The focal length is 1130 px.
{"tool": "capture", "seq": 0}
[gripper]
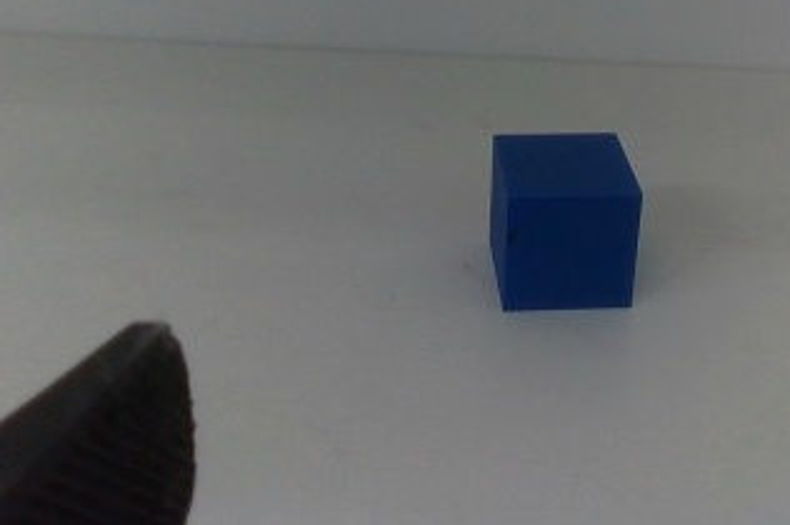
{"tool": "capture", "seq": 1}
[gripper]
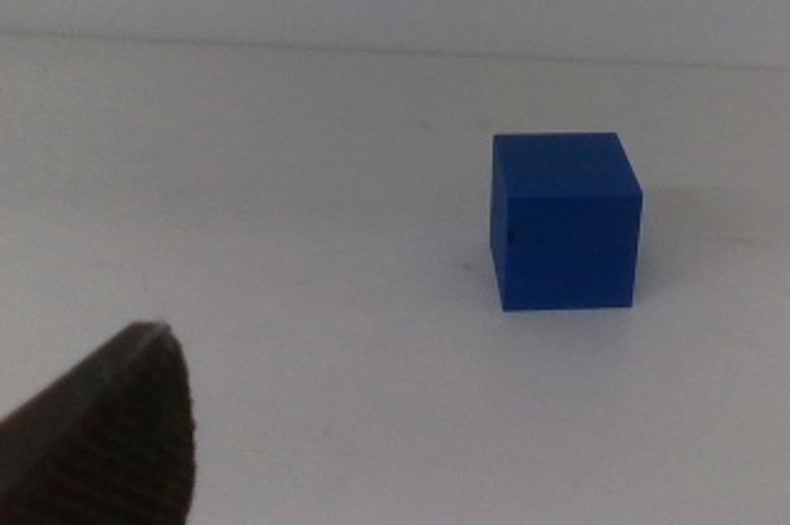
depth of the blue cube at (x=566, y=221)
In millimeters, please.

Roughly 413 millimeters.

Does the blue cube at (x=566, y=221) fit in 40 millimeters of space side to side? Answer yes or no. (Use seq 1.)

no

